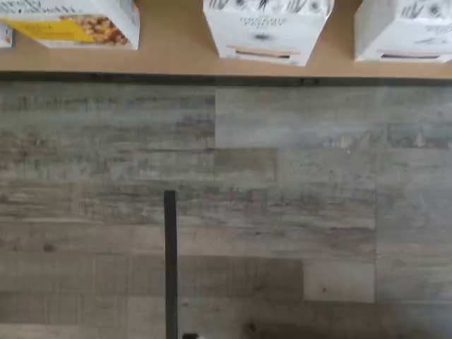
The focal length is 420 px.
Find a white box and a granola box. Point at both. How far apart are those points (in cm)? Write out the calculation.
White box: pixel (273, 31), depth ≈ 45.7 cm
Granola box: pixel (101, 24), depth ≈ 49.5 cm
Difference in the image plane ≈ 19.6 cm
Depth difference = 49.5 − 45.7 = 3.8 cm
Distance = √(difference in the image plane² + depth difference²) = √(19.6² + 3.8²) = 20.0 cm
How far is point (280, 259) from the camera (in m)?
0.663
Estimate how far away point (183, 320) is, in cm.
67.5
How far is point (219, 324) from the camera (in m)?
0.671
